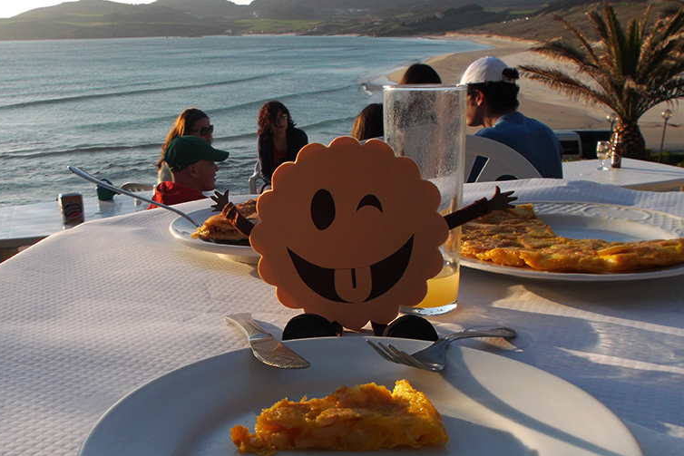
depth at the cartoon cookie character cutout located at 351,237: 20.1in.
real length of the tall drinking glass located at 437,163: 5.8in.
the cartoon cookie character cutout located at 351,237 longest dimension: 7.1in.
